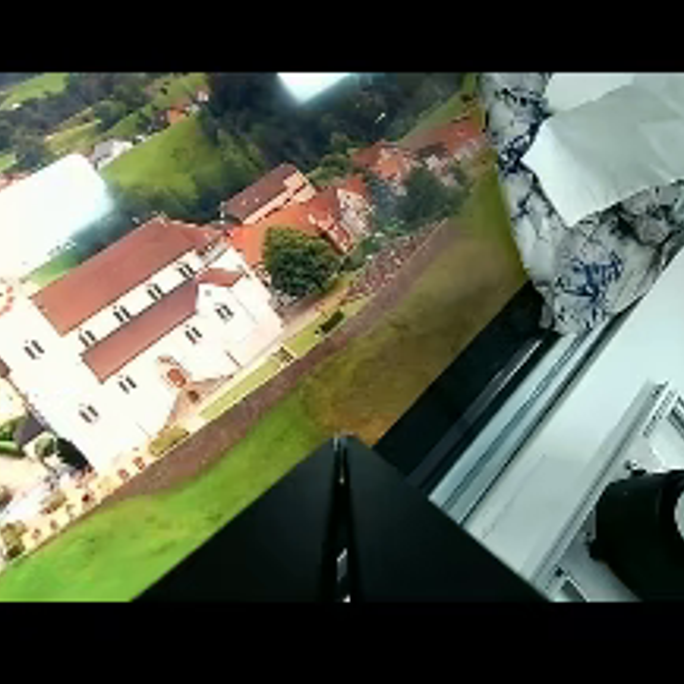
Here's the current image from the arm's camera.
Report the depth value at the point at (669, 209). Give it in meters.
0.771 meters
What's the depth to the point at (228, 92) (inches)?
26.1 inches
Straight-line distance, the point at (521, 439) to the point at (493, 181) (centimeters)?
26.8 centimeters
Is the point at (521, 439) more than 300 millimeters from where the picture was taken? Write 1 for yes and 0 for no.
1
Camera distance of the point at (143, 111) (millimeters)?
618 millimeters
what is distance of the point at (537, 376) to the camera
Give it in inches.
28.7 inches
